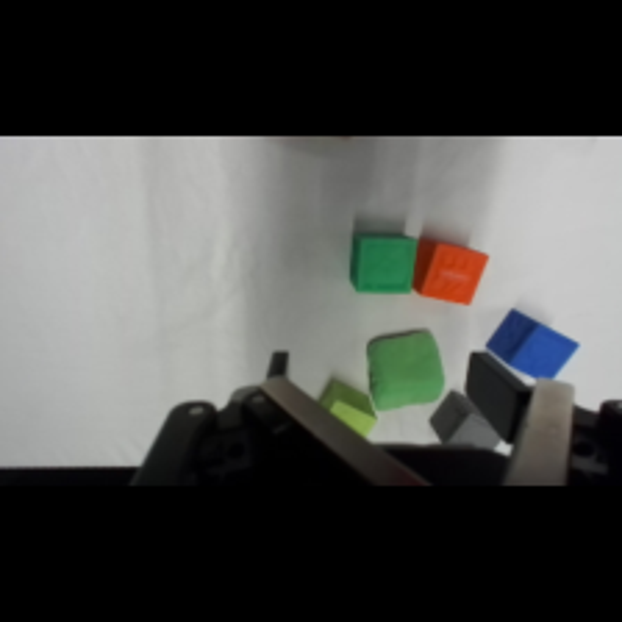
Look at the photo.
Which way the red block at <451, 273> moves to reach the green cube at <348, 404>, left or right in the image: left.
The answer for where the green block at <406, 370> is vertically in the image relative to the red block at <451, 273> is down.
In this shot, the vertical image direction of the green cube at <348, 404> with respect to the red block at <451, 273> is down.
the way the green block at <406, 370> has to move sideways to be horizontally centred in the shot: left.
